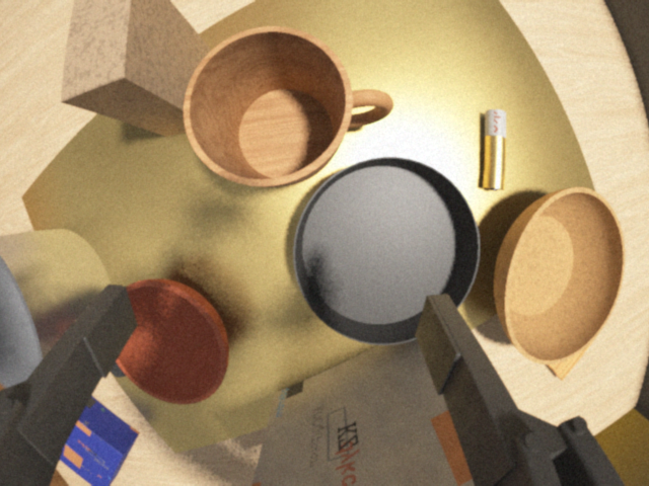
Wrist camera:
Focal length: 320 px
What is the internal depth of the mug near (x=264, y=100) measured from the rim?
8.7 centimeters
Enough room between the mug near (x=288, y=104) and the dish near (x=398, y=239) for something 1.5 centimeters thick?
No
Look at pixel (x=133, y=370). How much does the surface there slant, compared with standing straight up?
11 degrees
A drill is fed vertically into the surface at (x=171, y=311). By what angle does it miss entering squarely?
0 degrees
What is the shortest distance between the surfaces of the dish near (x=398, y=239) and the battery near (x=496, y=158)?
3.2 centimeters
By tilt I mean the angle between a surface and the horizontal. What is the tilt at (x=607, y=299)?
82 degrees
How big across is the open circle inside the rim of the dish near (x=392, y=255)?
13.2 centimeters
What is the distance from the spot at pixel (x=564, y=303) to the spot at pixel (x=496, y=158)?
16.0 centimeters
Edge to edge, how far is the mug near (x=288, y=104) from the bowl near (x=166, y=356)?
8.8 centimeters
